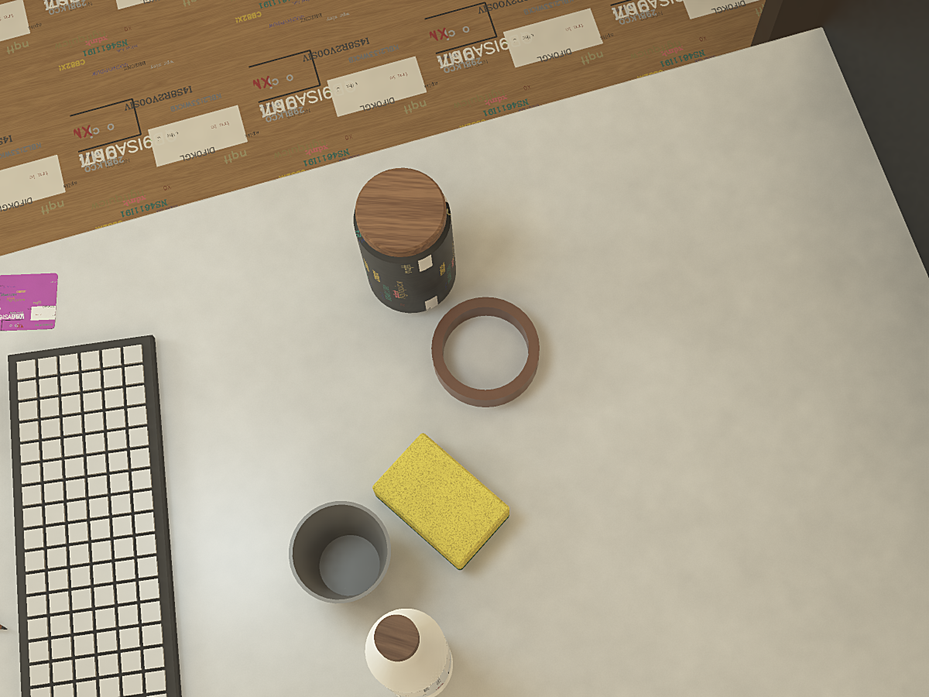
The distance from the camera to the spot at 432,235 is 1100 mm.
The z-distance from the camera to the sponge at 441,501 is 1153 mm.
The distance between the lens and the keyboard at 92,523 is 1172 mm.
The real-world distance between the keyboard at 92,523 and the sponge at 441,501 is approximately 300 mm.
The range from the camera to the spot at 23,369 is 1215 mm.
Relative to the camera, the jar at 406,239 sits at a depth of 1099 mm.
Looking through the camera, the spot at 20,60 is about 2365 mm away.
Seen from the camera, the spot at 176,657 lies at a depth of 1141 mm.
